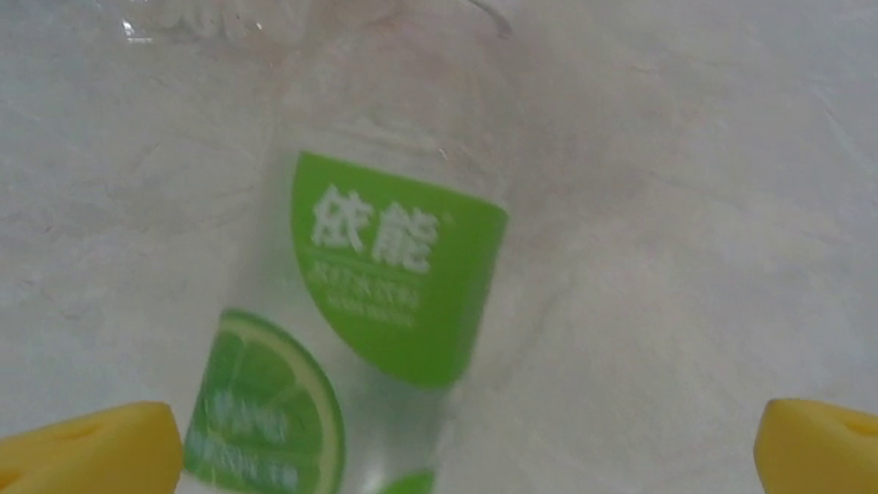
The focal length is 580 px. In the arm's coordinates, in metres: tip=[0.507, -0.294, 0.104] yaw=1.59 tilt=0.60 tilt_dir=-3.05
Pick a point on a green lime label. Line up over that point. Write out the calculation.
Green lime label: pixel (390, 285)
Spot straight below the gripper: (478, 373)
Offset right in the image ≈ -0.016 m
Offset up in the image ≈ 0.023 m
Image right, in the arm's axes = (cos(yaw), sin(yaw)) = (cos(1.59), sin(1.59)) = (-0.019, 1.000)
Image up, in the arm's axes = (-sin(yaw), cos(yaw)) = (-1.000, -0.019)
Move = offset right × image right + offset up × image up = -0.016 × (-0.019, 1.000) + 0.023 × (-1.000, -0.019) = (-0.023, -0.016) m
Goal = tip + move = (0.507, -0.294) + (-0.023, -0.016) = (0.484, -0.310) m
Distance to move = √((-0.023)² + (-0.016)²) = 0.028 m
Lined up before the move (within 0.02 m)? 0.028 ≥ 0.02, so no
